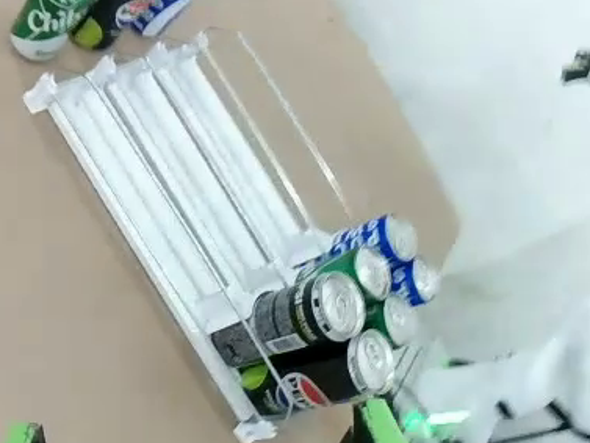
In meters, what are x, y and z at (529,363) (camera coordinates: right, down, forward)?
(0.416, 0.240, 0.915)

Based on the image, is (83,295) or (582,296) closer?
(83,295)

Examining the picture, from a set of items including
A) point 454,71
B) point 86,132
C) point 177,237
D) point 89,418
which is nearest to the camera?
point 89,418

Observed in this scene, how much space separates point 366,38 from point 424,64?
0.231 metres

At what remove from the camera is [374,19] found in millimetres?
1937

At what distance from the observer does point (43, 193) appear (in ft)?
1.438

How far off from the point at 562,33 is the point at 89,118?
167.4 cm

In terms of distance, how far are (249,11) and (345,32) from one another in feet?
0.902

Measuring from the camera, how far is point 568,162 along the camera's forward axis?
180.5cm

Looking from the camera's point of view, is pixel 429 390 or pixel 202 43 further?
pixel 429 390

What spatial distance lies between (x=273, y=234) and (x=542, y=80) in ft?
4.911

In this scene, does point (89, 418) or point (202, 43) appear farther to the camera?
point (202, 43)

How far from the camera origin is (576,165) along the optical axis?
1.796 m

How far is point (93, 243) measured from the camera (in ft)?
1.511

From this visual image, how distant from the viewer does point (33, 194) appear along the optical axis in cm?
43.2

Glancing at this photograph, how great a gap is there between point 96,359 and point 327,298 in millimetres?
190

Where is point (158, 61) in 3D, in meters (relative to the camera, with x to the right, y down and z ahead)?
(-0.143, -0.174, 0.585)

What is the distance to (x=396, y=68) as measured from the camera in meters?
1.976

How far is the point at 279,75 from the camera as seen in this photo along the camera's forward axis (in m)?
0.777

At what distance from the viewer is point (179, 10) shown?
573mm

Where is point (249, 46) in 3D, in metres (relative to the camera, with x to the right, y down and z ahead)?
(-0.057, -0.239, 0.748)

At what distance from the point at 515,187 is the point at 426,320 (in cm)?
69.7

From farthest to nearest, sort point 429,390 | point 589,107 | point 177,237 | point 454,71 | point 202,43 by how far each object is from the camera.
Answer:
1. point 454,71
2. point 589,107
3. point 429,390
4. point 202,43
5. point 177,237
